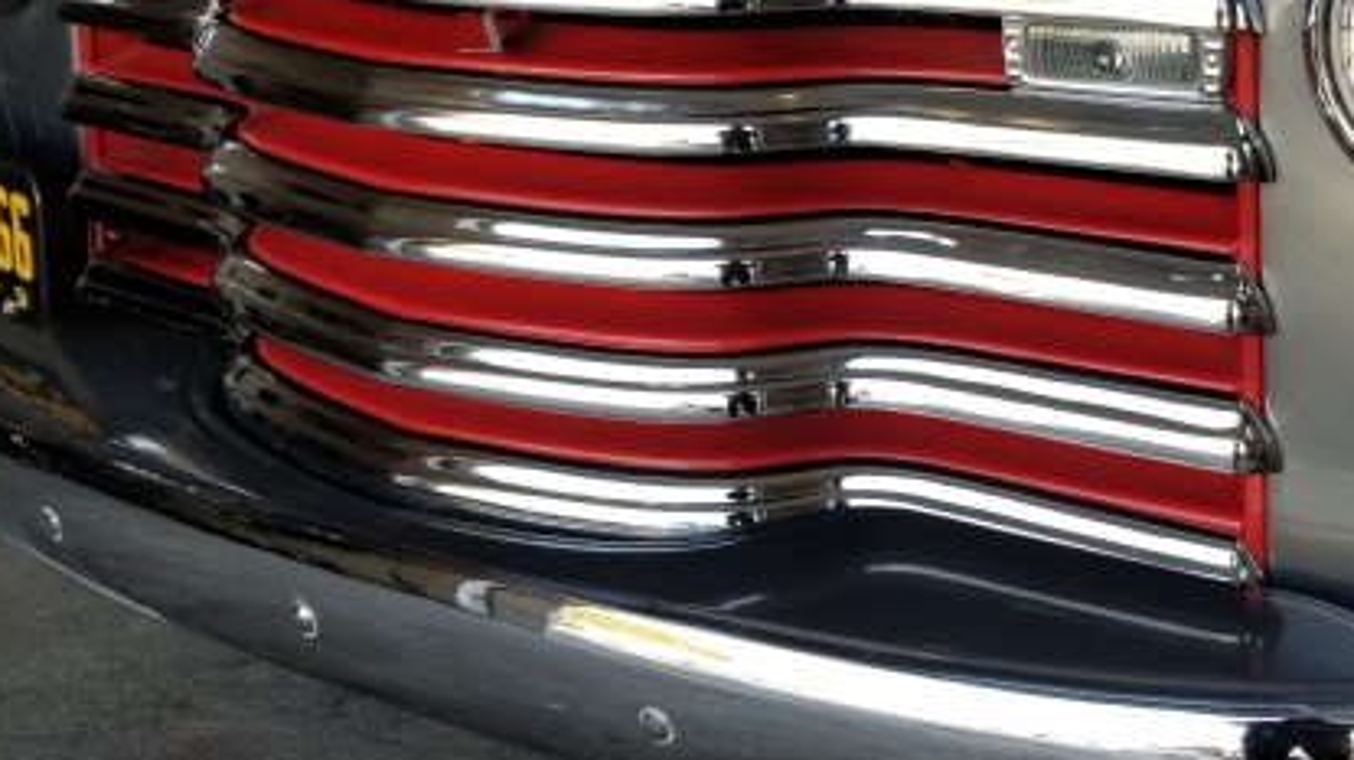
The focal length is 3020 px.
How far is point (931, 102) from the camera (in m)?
2.148
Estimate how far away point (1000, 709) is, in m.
2.021
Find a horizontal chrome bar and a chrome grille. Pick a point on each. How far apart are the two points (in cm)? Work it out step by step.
Horizontal chrome bar: at (817, 702), depth ≈ 206.6 cm
Chrome grille: at (699, 233), depth ≈ 221.2 cm
Offset in the image plane ≈ 33.7 cm
Depth offset = 221.2 - 206.6 = 14.6 cm
Straight-line distance = √(offset in the image plane² + depth offset²) = √(33.7² + 14.6²) = 36.7 cm
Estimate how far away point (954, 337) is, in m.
2.228
